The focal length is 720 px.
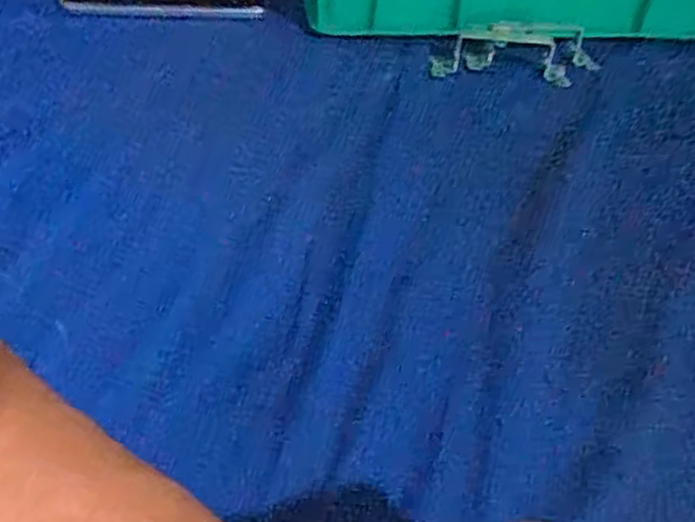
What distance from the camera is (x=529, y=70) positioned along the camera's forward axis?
1.830ft

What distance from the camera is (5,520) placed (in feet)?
0.69

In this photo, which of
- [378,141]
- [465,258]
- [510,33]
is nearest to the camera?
[510,33]

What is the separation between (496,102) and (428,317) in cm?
23.9

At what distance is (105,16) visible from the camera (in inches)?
22.07

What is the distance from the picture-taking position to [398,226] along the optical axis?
2.278 feet

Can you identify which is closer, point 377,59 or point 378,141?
point 377,59

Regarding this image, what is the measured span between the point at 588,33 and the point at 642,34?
0.152 feet

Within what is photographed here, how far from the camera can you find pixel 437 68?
1.864ft

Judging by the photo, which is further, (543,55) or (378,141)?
(378,141)

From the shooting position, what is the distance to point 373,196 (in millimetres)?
675

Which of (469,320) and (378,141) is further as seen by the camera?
(469,320)

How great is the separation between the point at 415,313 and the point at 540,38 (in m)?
0.31

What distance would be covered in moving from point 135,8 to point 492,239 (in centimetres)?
37.4

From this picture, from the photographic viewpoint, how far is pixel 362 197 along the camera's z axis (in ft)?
2.22

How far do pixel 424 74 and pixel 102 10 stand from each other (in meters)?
0.26

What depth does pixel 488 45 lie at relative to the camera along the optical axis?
538mm

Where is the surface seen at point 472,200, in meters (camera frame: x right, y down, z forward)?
(0.115, -0.056, 0.666)

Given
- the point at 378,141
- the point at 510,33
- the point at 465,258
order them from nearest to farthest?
the point at 510,33 < the point at 378,141 < the point at 465,258

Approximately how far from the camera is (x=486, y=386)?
0.75 meters

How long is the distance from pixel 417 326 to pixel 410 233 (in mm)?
103

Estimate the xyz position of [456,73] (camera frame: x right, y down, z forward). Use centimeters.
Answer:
(8.6, -14.7, 56.7)

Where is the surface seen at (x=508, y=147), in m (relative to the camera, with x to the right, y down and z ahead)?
(0.141, -0.098, 0.629)
